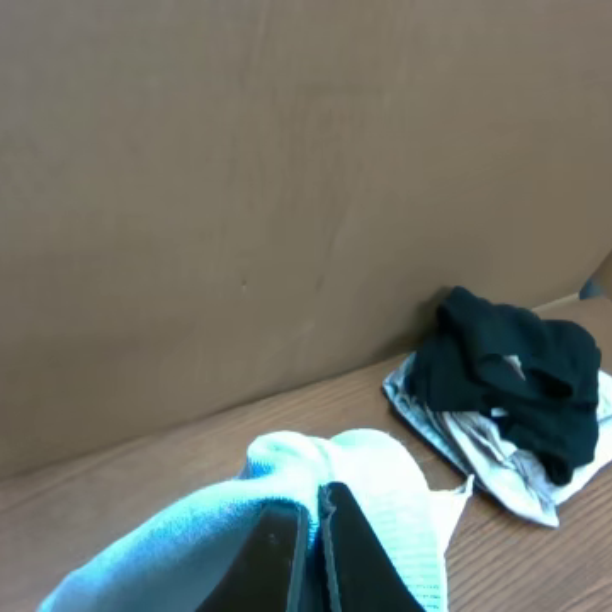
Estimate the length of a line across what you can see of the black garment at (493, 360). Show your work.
Real size ~ 22.4 cm
Opposite edges: (437, 326), (595, 422)
Size in pixels = sqrt((595 - 437)**2 + (422 - 326)**2) = 185 px
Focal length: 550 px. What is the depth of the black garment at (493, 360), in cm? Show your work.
Depth = focal length * real size / size in pixels = 550 * 22.4 / 185 = 66.6 cm
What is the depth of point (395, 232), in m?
0.600
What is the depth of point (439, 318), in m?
0.738
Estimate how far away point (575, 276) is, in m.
0.993
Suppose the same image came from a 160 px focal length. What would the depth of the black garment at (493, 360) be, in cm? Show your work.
Depth = focal length * real size / size in pixels = 160 * 22.4 / 185 = 19.4 cm
